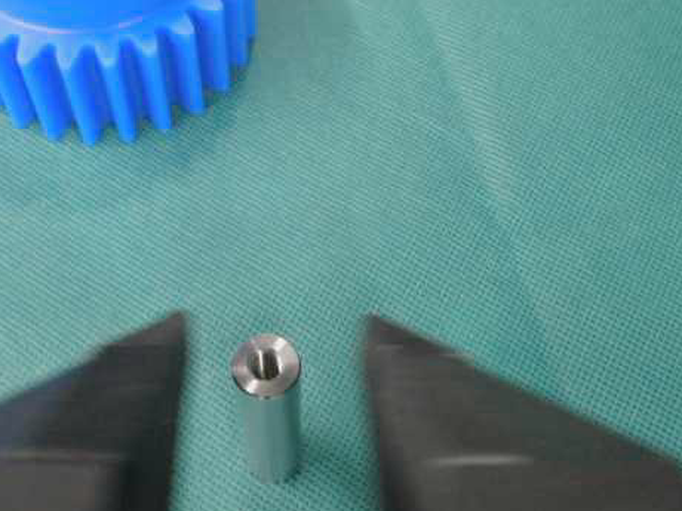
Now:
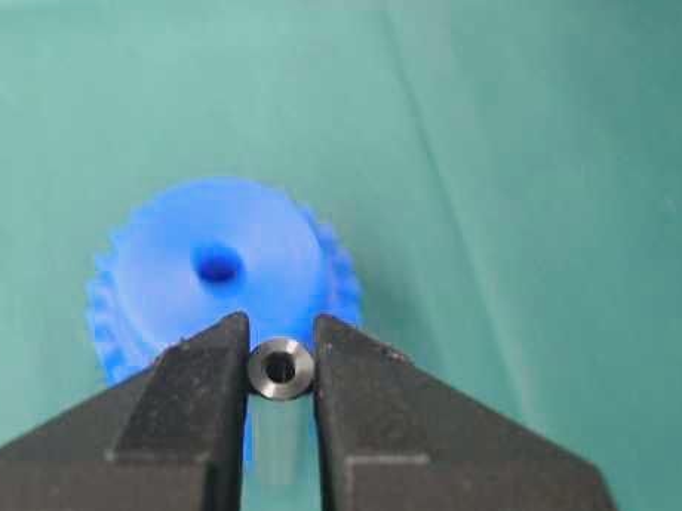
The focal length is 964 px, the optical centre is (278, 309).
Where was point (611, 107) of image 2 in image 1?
out of view
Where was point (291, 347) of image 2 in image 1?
moved
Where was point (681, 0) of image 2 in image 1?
out of view
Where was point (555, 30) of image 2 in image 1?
out of view
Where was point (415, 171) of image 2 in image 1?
out of view
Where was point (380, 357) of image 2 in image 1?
on the gripper
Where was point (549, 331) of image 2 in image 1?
out of view
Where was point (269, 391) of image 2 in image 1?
moved
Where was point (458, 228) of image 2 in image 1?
out of view
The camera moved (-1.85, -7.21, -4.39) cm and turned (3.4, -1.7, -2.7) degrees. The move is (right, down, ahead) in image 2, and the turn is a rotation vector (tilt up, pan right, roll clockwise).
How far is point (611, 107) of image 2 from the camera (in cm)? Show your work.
Match in image 1: out of view, so can't triangulate
Estimated depth: about 34.9 cm
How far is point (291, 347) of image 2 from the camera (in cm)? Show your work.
Match in image 1: it moved, so can't triangulate
Estimated depth: about 14.7 cm
